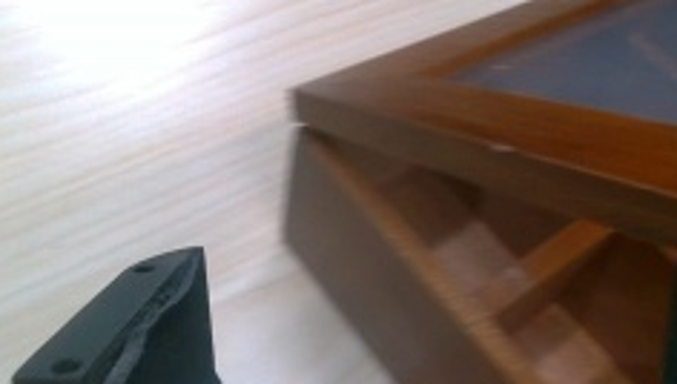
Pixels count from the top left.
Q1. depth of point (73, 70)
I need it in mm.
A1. Approximately 240 mm.

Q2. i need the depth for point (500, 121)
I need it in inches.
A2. About 4.8 in from the camera.

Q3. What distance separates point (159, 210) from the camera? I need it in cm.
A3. 20.7 cm or so.

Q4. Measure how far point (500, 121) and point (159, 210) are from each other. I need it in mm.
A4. ~125 mm

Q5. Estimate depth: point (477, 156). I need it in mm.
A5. 112 mm, roughly.

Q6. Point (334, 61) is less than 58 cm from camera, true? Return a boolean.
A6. true

